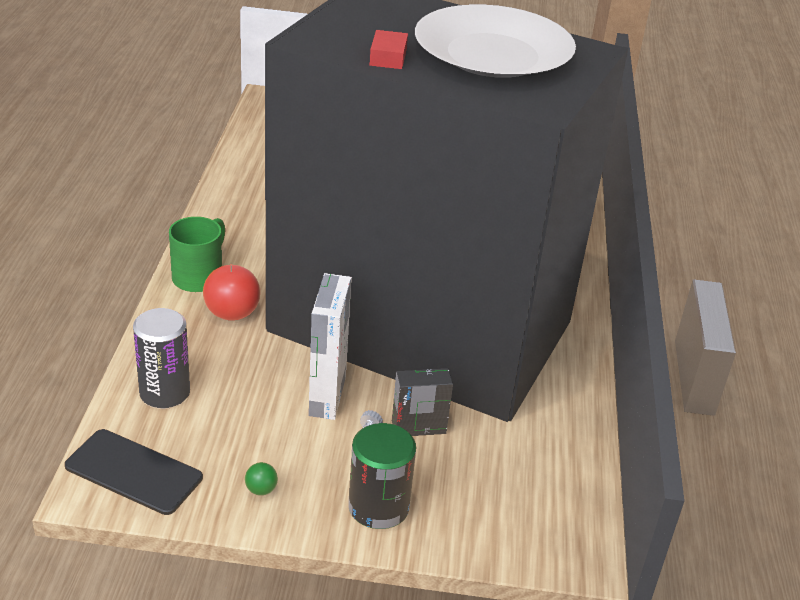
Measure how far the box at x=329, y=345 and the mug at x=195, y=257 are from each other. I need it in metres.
0.33 m
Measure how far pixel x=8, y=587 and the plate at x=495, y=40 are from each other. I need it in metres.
1.50 m
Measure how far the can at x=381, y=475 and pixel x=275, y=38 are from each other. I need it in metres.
0.54 m
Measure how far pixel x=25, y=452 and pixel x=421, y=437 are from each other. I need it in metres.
1.36 m
